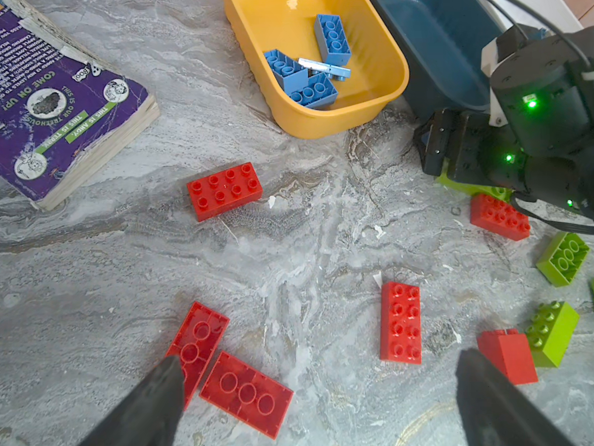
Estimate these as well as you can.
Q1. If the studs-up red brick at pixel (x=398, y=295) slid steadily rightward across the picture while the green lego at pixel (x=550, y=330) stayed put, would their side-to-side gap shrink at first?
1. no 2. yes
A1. 2

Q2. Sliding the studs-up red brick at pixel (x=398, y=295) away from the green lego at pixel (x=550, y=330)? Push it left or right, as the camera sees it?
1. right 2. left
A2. 2

